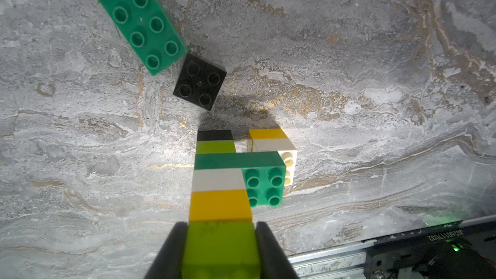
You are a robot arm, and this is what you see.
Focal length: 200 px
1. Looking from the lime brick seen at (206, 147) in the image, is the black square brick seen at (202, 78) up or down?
up
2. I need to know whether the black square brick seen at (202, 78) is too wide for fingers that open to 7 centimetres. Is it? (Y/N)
N
